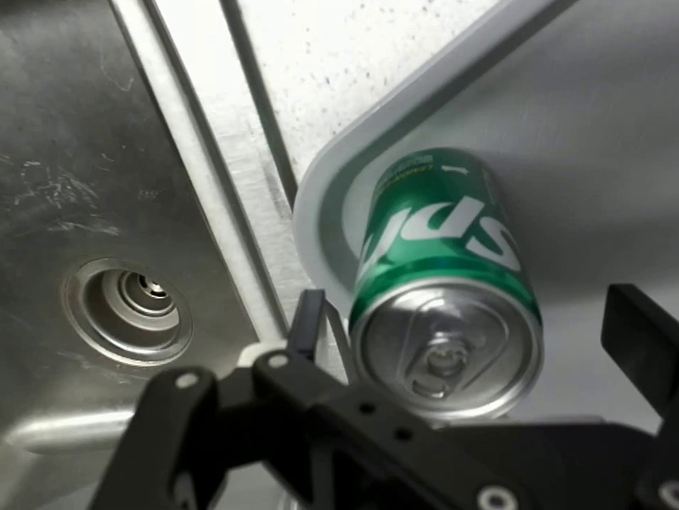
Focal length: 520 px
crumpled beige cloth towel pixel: Not in view
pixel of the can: <438, 234>
